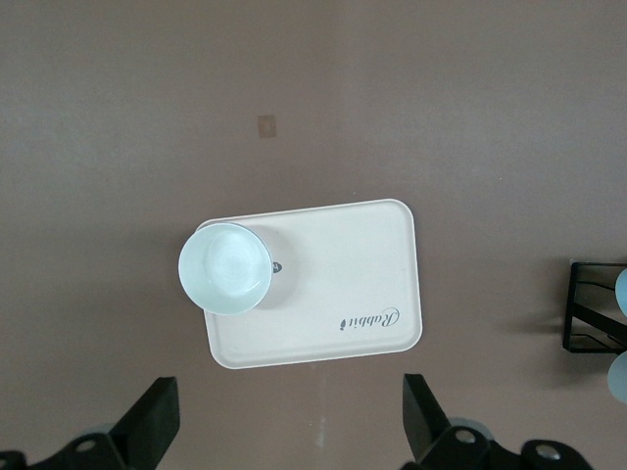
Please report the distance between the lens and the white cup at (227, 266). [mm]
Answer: 522 mm
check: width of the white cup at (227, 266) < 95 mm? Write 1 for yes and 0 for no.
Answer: 0
